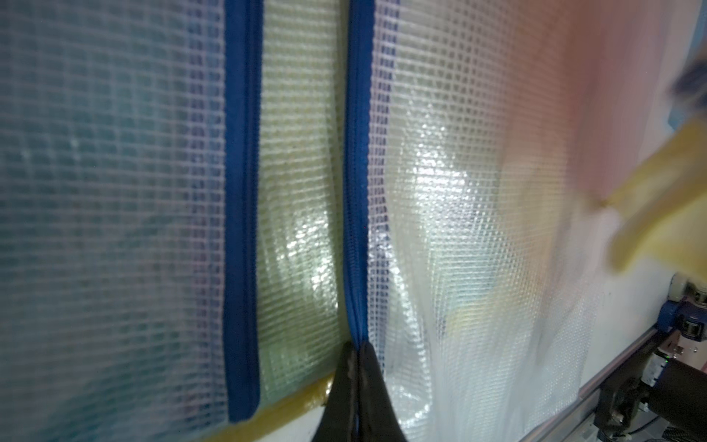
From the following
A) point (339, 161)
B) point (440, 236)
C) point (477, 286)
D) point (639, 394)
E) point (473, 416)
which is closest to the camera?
point (339, 161)

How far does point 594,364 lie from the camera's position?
23.0 cm

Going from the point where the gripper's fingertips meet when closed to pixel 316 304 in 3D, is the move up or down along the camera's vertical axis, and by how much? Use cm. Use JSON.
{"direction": "up", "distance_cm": 2.2}

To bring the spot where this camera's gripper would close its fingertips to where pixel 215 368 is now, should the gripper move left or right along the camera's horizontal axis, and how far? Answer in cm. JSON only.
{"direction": "left", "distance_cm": 4.2}

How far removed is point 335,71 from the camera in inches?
2.66

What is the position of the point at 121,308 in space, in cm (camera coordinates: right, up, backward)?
(-5.7, -2.1, -6.0)

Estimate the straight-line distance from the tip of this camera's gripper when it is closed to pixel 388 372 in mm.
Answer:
26

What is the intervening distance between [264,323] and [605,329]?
0.995ft

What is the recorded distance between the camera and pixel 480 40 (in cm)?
7.9

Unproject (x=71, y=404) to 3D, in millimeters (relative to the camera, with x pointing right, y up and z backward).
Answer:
(-70, -43, -61)

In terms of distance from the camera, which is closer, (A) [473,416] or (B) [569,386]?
(A) [473,416]

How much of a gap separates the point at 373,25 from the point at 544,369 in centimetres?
23.4

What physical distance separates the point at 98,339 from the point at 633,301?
386mm

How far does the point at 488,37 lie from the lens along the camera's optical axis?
80 millimetres

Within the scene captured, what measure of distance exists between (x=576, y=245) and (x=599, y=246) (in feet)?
0.12

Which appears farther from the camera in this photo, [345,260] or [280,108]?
[345,260]

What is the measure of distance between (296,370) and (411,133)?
3.42 inches

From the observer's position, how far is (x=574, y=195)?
0.461ft

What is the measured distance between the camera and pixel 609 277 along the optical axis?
200mm

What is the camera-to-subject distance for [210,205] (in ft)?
0.20

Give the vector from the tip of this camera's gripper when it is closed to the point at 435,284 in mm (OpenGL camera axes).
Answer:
(37, 23, -15)

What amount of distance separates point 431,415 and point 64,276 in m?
0.16

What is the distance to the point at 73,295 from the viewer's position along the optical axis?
0.06 metres

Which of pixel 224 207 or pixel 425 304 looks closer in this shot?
pixel 224 207

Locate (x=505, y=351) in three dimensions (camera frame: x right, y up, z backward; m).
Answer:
(0.094, -0.077, -0.152)

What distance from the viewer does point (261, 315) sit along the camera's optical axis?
78mm

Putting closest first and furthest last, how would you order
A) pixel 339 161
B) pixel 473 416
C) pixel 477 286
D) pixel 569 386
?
1. pixel 339 161
2. pixel 477 286
3. pixel 473 416
4. pixel 569 386
